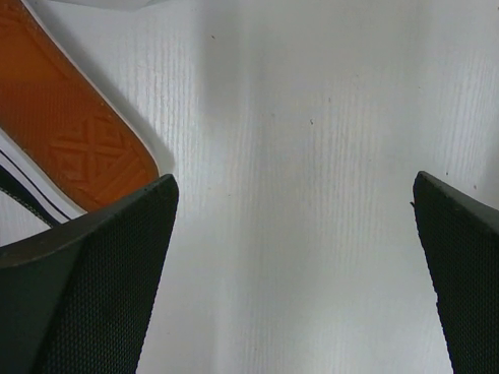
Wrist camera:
Prompt: how far till the fingertips are even with the orange shoe at pixel <39, 119>
Response: 2.3 inches.

Prompt: Left or right of the gripper: the orange shoe at pixel <39, 119>?
Response: Left.

